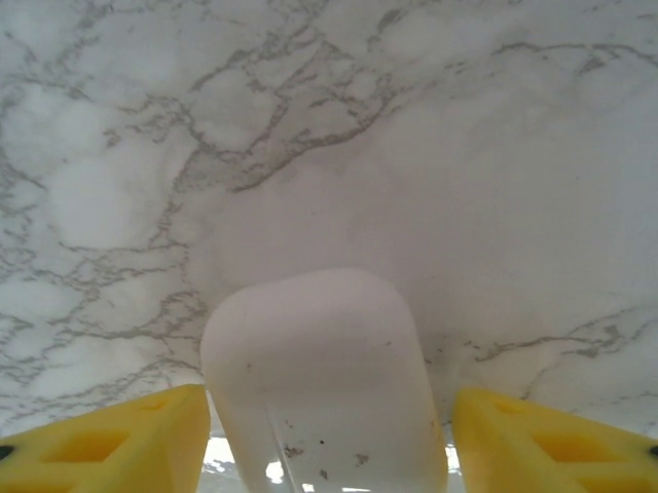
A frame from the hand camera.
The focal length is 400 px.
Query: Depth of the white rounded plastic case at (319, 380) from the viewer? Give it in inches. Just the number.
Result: 3.0
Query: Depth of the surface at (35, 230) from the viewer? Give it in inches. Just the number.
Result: 3.9
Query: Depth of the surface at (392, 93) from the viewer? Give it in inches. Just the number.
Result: 3.3
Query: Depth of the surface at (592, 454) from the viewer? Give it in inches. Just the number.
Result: 2.6
